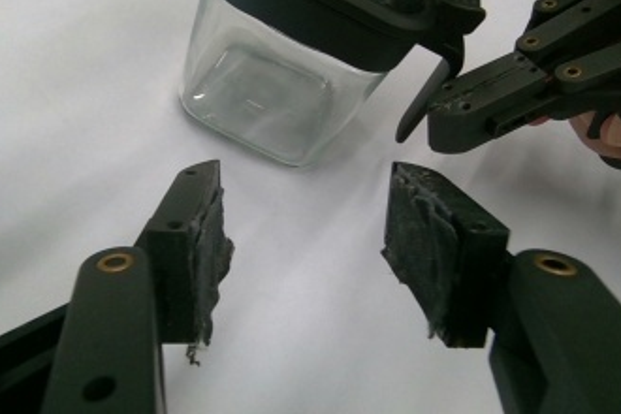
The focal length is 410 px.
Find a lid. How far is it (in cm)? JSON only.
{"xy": [364, 10], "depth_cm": 11.6}
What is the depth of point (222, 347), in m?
0.14
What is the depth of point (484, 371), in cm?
17.3
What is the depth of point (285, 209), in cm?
17.9
